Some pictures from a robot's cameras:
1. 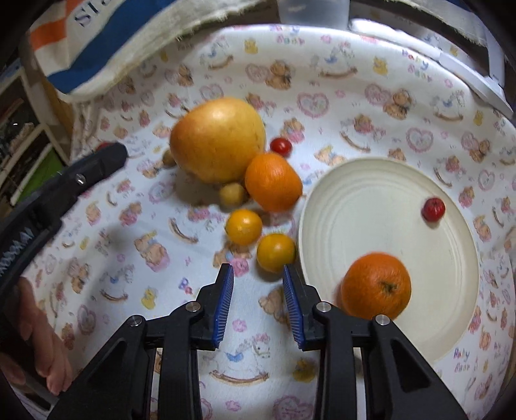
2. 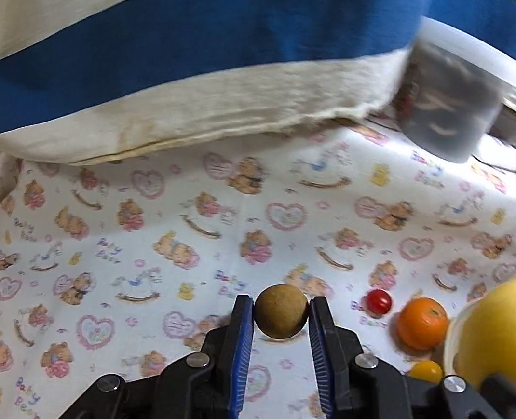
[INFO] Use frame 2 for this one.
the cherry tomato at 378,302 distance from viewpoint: 25.0 cm
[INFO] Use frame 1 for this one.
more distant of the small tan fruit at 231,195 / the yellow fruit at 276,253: the small tan fruit
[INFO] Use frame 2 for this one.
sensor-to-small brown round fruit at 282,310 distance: 11.3 cm
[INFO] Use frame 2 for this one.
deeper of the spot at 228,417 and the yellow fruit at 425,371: the yellow fruit at 425,371
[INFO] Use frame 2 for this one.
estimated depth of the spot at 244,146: 22.8 cm
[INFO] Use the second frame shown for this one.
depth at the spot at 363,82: 17.1 cm
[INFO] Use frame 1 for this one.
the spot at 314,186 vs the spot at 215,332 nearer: the spot at 215,332
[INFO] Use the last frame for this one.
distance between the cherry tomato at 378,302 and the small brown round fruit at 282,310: 17.7 cm
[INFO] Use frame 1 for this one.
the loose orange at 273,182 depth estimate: 14.6 cm
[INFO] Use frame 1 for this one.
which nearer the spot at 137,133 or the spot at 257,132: the spot at 257,132
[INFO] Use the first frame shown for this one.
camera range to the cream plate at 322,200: 15.6 cm
